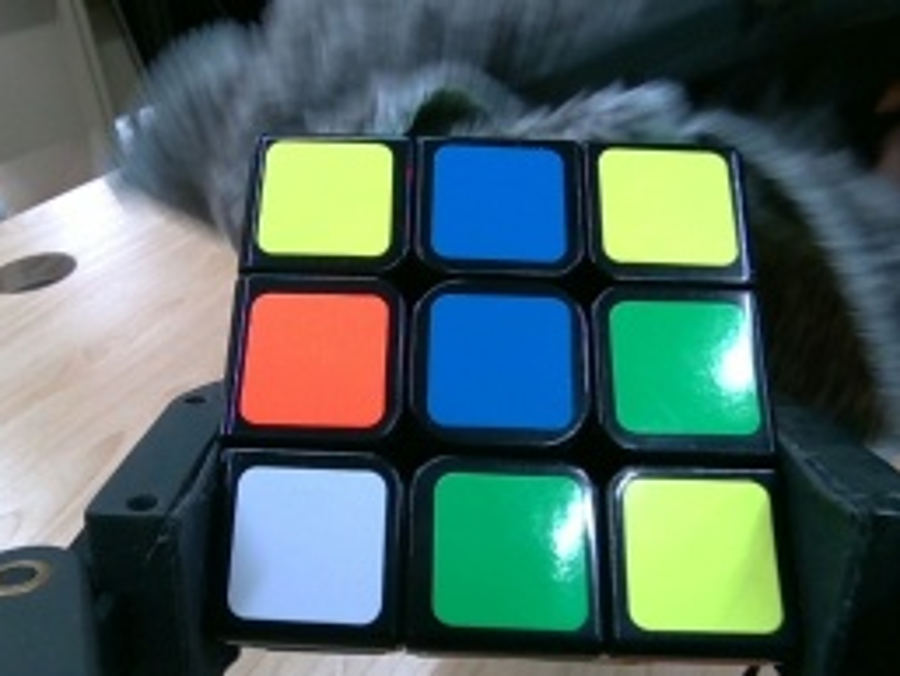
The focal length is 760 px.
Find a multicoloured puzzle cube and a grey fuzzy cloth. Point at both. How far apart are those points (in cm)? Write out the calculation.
Multicoloured puzzle cube: pixel (499, 443), depth ≈ 8.6 cm
Grey fuzzy cloth: pixel (376, 64), depth ≈ 13.1 cm
Gap in the image plane ≈ 6.6 cm
Depth gap = 13.1 - 8.6 = 4.5 cm
Distance = √(gap in the image plane² + depth gap²) = √(6.6² + 4.5²) = 8.0 cm
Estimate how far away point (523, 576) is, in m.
0.080
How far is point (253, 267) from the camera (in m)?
0.094
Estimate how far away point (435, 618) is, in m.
0.079
